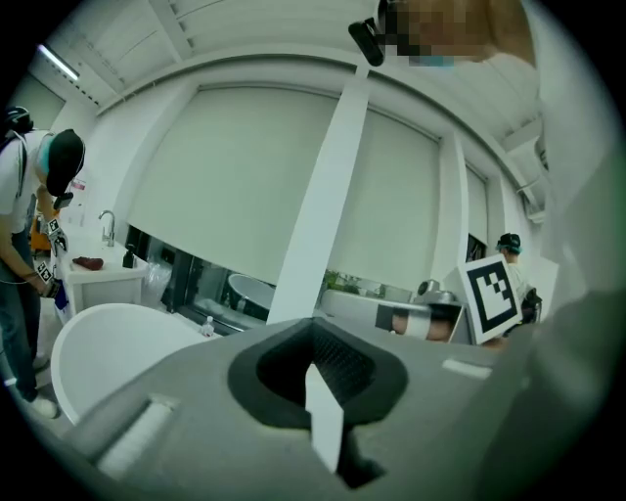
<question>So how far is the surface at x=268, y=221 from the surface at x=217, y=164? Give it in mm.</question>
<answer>594</answer>
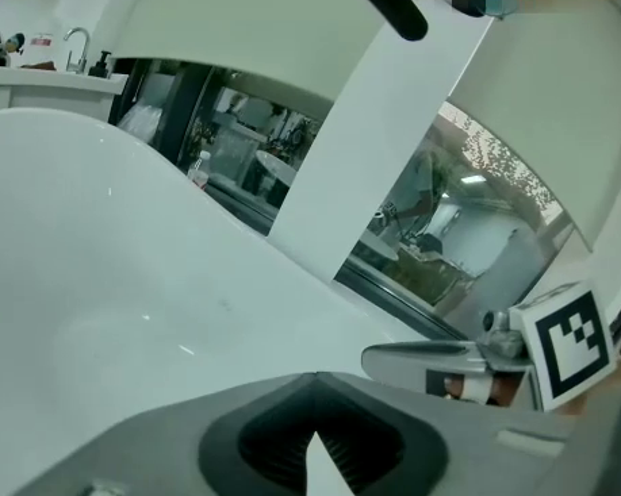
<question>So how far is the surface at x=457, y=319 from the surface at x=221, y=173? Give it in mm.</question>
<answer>1452</answer>
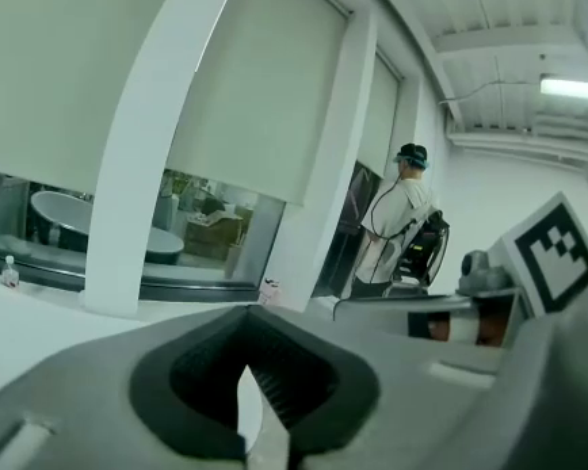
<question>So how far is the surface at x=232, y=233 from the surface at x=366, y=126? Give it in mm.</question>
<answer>1306</answer>
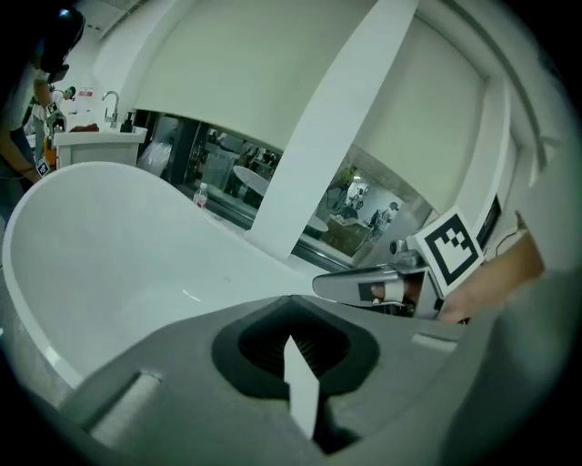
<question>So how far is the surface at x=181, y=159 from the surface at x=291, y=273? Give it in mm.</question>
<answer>1065</answer>
